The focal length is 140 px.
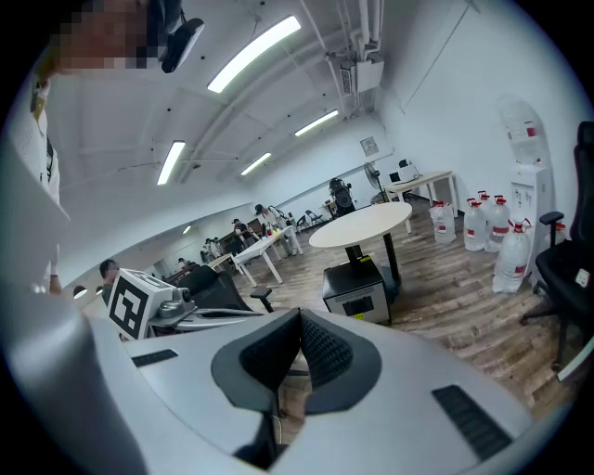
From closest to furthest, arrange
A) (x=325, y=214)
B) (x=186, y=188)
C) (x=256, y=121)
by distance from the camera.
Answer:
1. (x=256, y=121)
2. (x=186, y=188)
3. (x=325, y=214)

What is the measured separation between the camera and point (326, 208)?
5.822 m

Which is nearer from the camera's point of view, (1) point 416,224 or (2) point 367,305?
(2) point 367,305

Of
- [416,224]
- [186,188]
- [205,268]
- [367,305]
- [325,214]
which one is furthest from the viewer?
[325,214]

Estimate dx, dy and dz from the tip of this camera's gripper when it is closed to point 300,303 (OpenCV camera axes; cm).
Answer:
(2.2, 89.6, 179.8)

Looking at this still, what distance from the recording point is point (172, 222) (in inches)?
128.18

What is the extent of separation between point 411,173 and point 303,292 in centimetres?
294.6

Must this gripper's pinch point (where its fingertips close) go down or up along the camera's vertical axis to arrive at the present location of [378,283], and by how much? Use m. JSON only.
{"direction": "down", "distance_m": 0.262}

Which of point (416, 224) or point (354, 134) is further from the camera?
point (354, 134)

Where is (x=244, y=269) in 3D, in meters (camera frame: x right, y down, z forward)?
(-1.259, 0.715, 3.036)

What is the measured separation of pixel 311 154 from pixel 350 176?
5.946 ft

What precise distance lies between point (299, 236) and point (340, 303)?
16.586 ft

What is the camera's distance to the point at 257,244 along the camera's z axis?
3.042 m

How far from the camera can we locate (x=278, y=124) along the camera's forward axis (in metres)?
3.626

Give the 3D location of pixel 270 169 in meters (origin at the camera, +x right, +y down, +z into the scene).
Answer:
(-1.310, -3.169, 5.888)

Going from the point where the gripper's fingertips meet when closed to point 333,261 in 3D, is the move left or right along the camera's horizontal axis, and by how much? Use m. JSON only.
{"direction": "right", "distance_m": 0.681}

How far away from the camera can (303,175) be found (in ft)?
18.231

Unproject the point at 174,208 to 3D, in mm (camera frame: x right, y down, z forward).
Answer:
(-3826, -934, 3379)

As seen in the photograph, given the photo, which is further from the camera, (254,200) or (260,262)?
(254,200)

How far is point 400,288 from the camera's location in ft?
4.185

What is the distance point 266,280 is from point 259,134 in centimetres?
438.8

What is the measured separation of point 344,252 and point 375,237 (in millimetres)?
1963

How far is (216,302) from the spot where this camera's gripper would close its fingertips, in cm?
128.6

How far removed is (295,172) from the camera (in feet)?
18.384

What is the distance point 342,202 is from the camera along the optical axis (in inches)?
130.72

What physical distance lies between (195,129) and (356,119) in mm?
5313

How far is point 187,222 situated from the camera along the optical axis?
368.7 centimetres
